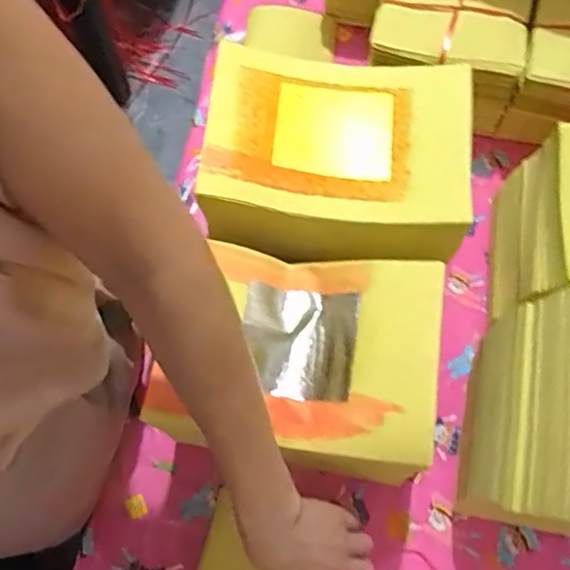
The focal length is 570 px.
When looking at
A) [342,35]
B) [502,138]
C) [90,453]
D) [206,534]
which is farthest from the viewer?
[342,35]

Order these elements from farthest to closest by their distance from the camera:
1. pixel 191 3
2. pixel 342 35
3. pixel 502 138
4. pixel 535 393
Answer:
pixel 191 3
pixel 342 35
pixel 502 138
pixel 535 393

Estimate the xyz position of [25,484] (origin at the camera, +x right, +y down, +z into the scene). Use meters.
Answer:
(-0.190, 0.146, 0.420)

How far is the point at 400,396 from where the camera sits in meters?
0.434

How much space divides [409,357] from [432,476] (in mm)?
199

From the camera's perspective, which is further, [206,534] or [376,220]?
[206,534]

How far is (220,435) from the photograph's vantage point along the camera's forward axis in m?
0.357

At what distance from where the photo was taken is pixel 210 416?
354 millimetres

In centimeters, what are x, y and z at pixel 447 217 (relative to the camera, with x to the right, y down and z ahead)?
(13.4, -5.6, 47.0)

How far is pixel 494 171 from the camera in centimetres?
69.5

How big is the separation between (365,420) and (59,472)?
24.2 centimetres

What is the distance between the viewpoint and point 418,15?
0.632 metres

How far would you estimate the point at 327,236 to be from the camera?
1.606ft

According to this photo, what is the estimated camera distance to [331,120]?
1.698 ft

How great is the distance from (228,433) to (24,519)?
207mm

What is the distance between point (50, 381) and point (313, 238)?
0.840ft

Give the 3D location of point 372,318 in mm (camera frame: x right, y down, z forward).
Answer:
(72, 27, 470)

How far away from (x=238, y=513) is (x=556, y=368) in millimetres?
247

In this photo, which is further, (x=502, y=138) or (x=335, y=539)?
(x=502, y=138)

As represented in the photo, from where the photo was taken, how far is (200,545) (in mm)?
554

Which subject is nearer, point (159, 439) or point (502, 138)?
point (159, 439)

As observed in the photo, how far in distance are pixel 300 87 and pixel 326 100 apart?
1.04 inches

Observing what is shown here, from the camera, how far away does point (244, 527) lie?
394 mm
